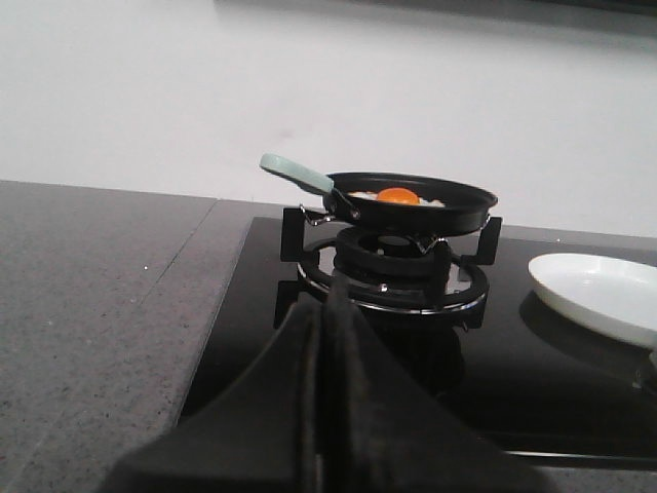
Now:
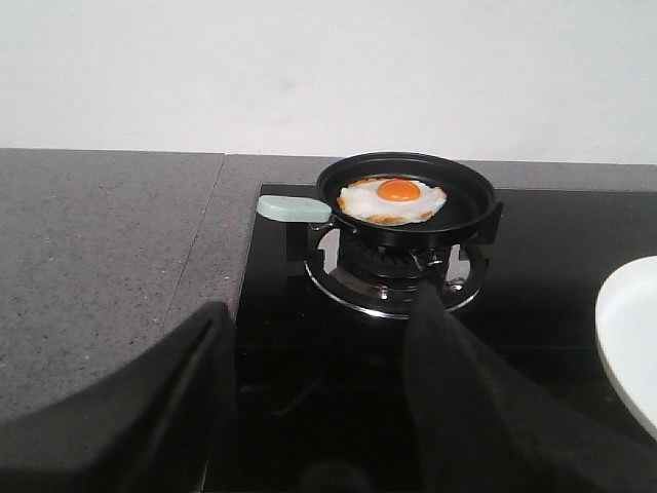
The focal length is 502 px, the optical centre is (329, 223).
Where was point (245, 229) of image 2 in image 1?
[235, 246]
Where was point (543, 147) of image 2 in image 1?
[531, 211]
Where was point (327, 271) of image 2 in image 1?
[323, 271]
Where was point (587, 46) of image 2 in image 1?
[566, 116]
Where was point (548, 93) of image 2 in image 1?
[533, 158]
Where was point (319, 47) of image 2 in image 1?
[319, 99]
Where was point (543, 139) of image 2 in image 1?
[530, 203]
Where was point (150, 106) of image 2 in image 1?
[149, 145]
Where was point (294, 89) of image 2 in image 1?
[292, 138]
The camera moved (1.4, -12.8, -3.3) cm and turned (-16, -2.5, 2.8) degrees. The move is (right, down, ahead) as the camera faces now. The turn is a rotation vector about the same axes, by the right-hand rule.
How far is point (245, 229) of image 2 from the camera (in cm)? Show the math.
Same point in image 1: (235, 246)
Lens distortion: small
Corrected for the turn = (235, 246) rotated by (16, 2.5, -2.8) degrees = (253, 108)
Shift in y = 108 − 229 = -121 px
Pixels from centre = 108 − 223 = -115 px
Depth = (focal length × move down − pixels from centre × move ahead) / shift = (502 × (-12.8) − (-115) × (-3.3)) / (-121) = (-6425.6 − 379.5) / (-121) = -6805.1 / (-121) = 56.2 cm
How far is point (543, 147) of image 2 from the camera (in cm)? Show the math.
Same point in image 1: (531, 211)
Lens distortion: small
Corrected for the turn = (531, 211) rotated by (16, 2.5, -2.8) degrees = (564, 53)
Shift in y = 53 − 147 = -94 px
Pixels from centre = 53 − 223 = -170 px
Depth = (focal length × move down − pixels from centre × move ahead) / shift = (502 × (-12.8) − (-170) × (-3.3)) / (-94) = (-6425.6 − 561) / (-94) = -6986.6 / (-94) = 74.3 cm
